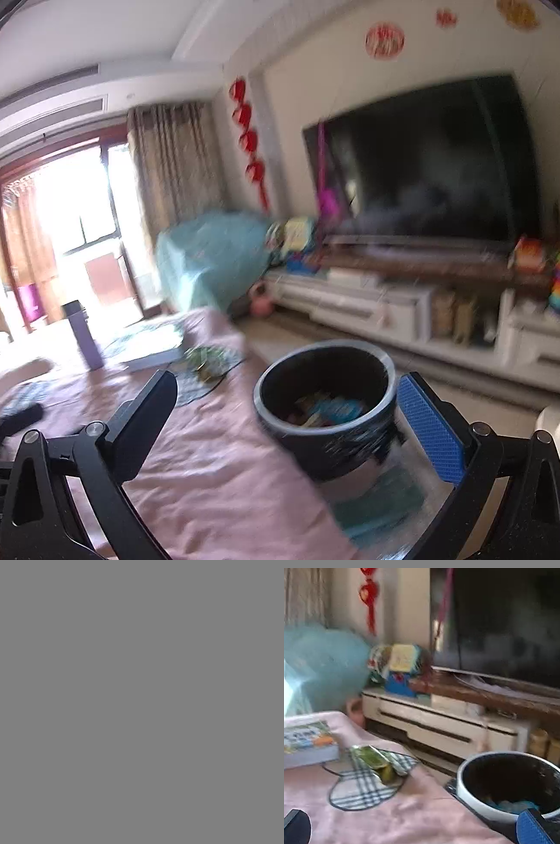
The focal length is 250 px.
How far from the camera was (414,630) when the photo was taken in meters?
1.887

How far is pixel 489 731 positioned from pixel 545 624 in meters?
0.630

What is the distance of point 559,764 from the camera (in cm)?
112.2

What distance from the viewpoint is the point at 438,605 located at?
57.78 inches

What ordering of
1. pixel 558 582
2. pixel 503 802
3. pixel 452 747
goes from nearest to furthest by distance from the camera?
pixel 503 802, pixel 558 582, pixel 452 747

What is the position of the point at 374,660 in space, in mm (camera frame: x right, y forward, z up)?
(-351, 1829, 342)

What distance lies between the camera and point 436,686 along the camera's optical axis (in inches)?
56.13

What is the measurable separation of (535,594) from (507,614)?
0.199m

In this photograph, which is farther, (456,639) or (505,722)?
(456,639)

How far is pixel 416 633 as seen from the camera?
1880mm

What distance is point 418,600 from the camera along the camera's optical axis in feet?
5.928

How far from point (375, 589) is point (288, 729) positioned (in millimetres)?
1670

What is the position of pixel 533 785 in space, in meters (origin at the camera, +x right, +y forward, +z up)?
(0.225, 0.445, -0.151)

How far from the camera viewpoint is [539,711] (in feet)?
3.468

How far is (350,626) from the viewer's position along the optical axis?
2322mm

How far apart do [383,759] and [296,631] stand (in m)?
2.183

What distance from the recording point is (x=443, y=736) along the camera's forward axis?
141.6 cm

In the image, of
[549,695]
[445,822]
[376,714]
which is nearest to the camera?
[445,822]

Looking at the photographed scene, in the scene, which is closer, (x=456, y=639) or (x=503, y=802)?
(x=503, y=802)

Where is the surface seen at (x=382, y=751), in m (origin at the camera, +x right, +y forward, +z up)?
(-0.085, 0.520, -0.095)

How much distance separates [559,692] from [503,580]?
67.0 cm

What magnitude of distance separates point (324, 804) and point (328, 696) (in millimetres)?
1445
